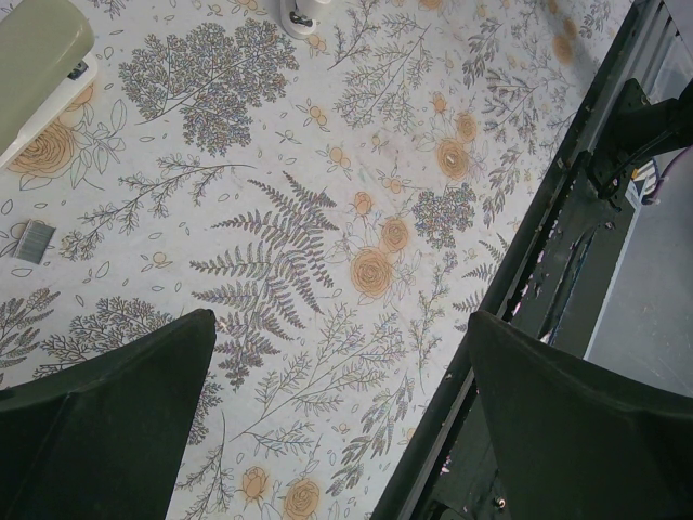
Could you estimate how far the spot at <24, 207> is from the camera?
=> ~23.2 centimeters
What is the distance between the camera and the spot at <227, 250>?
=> ~28.8 centimeters
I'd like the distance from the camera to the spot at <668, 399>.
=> ~7.4 centimeters
